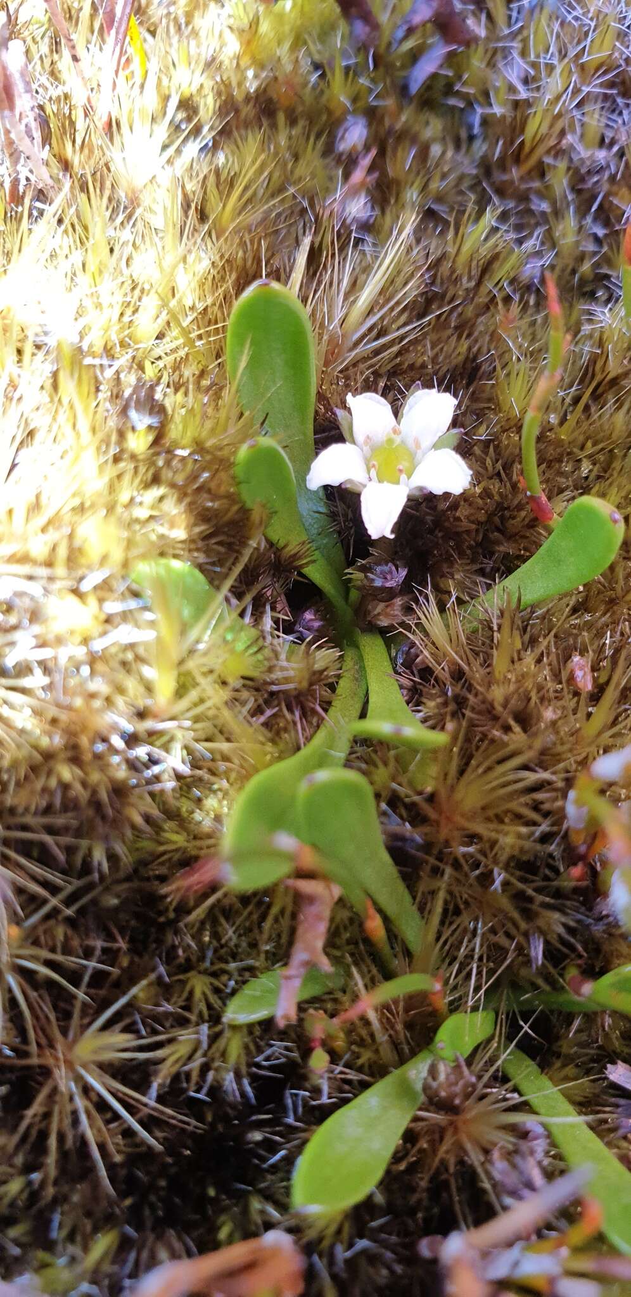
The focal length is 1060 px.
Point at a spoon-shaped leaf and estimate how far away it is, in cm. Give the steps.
Position in the image: (280, 389)
Opposite edges: (254, 285), (337, 574)
Apparent size = √((337 - 254)² + (574 - 285)²) = 301 px
Real size ≈ 1.8 cm
Depth = focal length × real size / apparent size = 1060 × 1.8 / 301 = 6.3 cm
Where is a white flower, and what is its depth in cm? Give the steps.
Position in the image: (392, 456)
Opposite edges: (309, 489), (455, 408)
Apparent size = √((455 - 309)² + (489 - 408)²) = 167 px
Real size ≈ 1.0 cm
Depth = focal length × real size / apparent size = 1060 × 1.0 / 167 = 6.3 cm
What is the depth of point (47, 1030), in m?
0.056
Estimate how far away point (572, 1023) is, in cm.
6.2
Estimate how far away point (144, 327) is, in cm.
6.6
